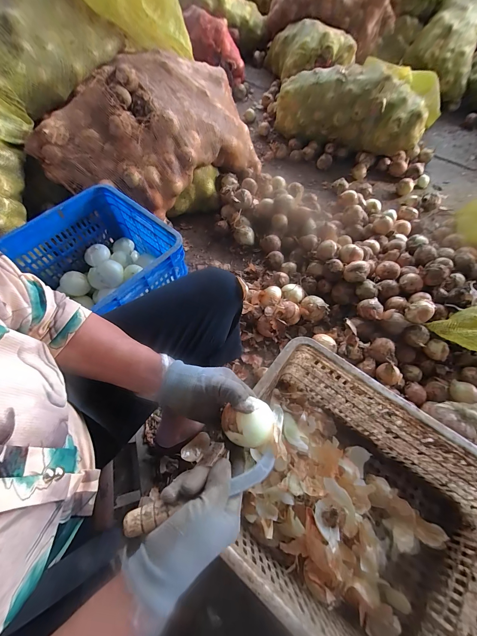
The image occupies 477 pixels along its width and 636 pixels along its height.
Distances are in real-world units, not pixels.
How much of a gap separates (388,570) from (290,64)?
240.9 centimetres

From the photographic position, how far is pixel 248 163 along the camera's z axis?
1.164 metres

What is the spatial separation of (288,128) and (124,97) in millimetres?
945

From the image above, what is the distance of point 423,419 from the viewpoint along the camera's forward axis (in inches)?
17.28

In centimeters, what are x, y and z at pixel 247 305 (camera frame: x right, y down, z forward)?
(2.9, -4.0, 82.0)

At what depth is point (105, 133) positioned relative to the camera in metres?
0.831

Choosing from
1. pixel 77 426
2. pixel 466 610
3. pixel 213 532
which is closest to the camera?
pixel 213 532

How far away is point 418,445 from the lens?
50.7 centimetres

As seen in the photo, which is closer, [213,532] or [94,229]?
[213,532]

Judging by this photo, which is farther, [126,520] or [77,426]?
[77,426]

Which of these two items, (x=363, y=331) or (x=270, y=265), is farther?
(x=270, y=265)

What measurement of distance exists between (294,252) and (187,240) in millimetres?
430

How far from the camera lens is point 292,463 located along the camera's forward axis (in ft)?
1.864

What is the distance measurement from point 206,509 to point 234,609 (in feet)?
1.650

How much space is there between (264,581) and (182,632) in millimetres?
354

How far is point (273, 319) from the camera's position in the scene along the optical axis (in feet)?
2.639

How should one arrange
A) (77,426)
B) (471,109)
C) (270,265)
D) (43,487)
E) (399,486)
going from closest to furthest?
(43,487) → (77,426) → (399,486) → (270,265) → (471,109)

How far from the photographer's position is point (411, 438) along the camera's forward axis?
0.504 m

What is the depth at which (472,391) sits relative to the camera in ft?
2.168

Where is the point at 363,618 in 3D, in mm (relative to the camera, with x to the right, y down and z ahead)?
(251, 605, 519)

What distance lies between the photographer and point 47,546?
0.246 m

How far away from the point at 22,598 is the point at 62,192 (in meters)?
1.020

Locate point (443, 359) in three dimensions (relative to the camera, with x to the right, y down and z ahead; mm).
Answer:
(566, 115, 711)
